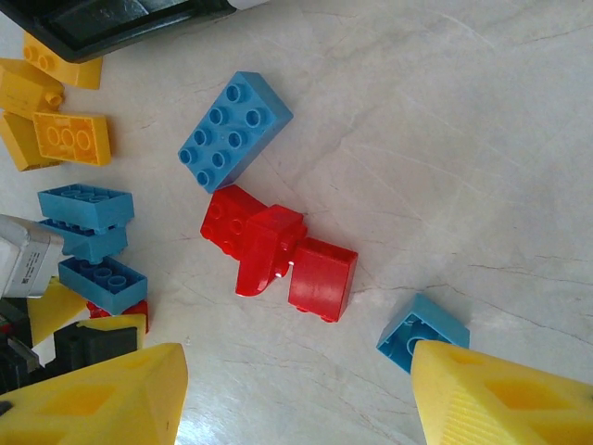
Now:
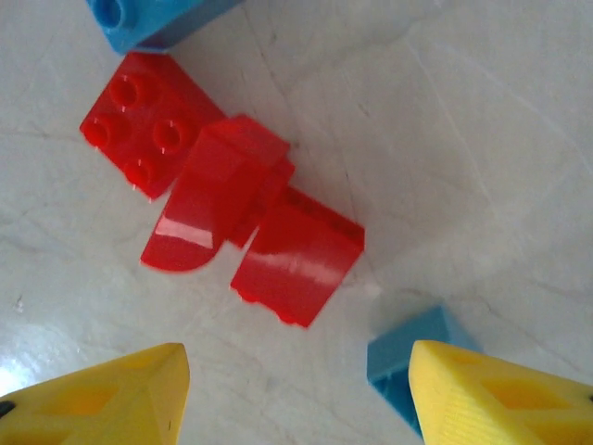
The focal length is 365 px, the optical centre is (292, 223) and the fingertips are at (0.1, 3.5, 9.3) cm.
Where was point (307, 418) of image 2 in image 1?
[370, 397]
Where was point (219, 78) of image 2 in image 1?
[260, 189]
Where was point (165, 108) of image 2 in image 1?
[233, 213]
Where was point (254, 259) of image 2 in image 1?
[296, 283]
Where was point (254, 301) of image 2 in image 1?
[307, 312]
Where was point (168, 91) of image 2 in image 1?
[233, 204]
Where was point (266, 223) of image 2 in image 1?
[297, 261]
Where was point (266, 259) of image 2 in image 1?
[302, 282]
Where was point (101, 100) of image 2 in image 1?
[206, 217]
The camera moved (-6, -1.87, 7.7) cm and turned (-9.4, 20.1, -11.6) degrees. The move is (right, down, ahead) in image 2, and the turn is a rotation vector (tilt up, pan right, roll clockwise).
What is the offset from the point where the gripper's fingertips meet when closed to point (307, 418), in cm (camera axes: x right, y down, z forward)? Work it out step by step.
Same point in image 1: (370, 397)
Lens distortion: small
Corrected for the turn = (370, 397) rotated by (9.4, -20.1, 11.6) degrees = (212, 327)
Parallax in x = 212 − 307 = -95 px
Pixels from centre = 212 − 292 = -80 px
Depth = (focal length × move right − pixels from centre × move ahead) ÷ parallax = (365 × (-6) − (-80) × 7.7) ÷ (-95) = (-2190 − (-616)) ÷ (-95) = -1574 ÷ (-95) = 16.6 cm
Right of the camera = (x − centre x) × depth ÷ focal length = (307 − 292) × 16.6 ÷ 365 = 0.7 cm
Down from the camera = (y − centre y) × depth ÷ focal length = (418 − 223) × 16.6 ÷ 365 = 8.9 cm
Offset = (right, down, depth) − fingertips = (0.7, 8.9, 16.6) − (0.1, 3.5, 9.3) = (0.6, 5.4, 7.3) cm
Between the fingers? no
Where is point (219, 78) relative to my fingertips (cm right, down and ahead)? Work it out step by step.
Same point in image 1: (260, 189)
Lens distortion: small
Corrected for the turn = (260, 189) rotated by (9.4, -20.1, 11.6) degrees = (134, 100)
Parallax in x = 134 − 219 = -85 px
Pixels from centre = 134 − 292 = -158 px
Depth = (focal length × move right − pixels from centre × move ahead) ÷ parallax = (365 × (-6) − (-158) × 7.7) ÷ (-85) = (-2190 − (-1216.6)) ÷ (-85) = -973.4 ÷ (-85) = 11.5 cm
Right of the camera = (x − centre x) × depth ÷ focal length = (219 − 292) × 11.5 ÷ 365 = -2.3 cm
Down from the camera = (y − centre y) × depth ÷ focal length = (78 − 223) × 11.5 ÷ 365 = -4.6 cm
Offset = (right, down, depth) − fingertips = (-2.3, -4.6, 11.5) − (0.1, 3.5, 9.3) = (-2.4, -8.1, 2.2) cm
Between the fingers? no
